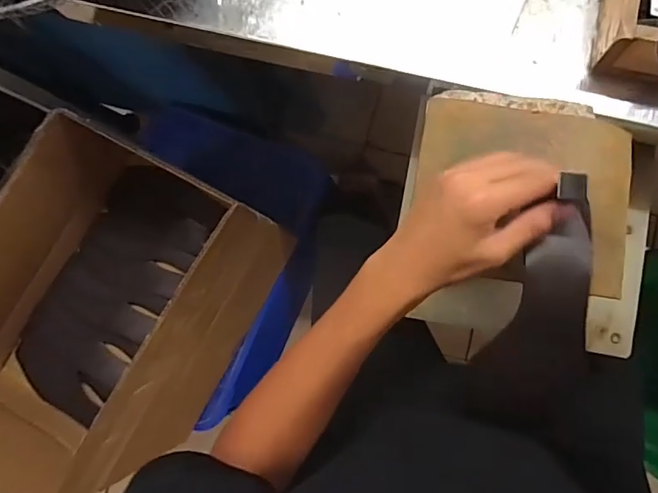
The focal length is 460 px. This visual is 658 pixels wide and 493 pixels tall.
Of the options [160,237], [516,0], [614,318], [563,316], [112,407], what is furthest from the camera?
[160,237]

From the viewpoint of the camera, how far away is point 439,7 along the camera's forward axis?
1.447 ft

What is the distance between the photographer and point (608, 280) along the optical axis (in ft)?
1.224

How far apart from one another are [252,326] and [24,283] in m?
0.388

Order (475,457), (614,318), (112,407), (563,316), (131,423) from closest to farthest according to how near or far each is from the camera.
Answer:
1. (563,316)
2. (475,457)
3. (614,318)
4. (112,407)
5. (131,423)

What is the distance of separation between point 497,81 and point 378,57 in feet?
0.392

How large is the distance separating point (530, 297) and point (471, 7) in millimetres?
296

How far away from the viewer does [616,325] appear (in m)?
0.499

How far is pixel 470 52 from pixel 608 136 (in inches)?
6.01

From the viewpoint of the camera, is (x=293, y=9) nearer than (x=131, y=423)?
Yes

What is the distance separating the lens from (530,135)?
1.243 feet

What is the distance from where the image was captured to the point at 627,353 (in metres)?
0.497

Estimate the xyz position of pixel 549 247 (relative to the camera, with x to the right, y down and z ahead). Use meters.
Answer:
(0.159, 0.000, 0.316)

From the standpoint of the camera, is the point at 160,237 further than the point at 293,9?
Yes

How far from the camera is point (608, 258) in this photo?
373 mm

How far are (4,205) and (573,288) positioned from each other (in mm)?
728

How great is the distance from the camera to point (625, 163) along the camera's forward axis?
1.233ft

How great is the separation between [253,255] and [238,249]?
0.200 ft

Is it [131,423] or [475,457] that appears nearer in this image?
[475,457]

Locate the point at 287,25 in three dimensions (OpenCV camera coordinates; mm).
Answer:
(-39, -223, 462)

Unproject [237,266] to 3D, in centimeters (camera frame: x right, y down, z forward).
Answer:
(-13.6, 2.8, 74.4)

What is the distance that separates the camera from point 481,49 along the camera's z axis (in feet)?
1.421

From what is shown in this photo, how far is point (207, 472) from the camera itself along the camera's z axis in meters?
0.366
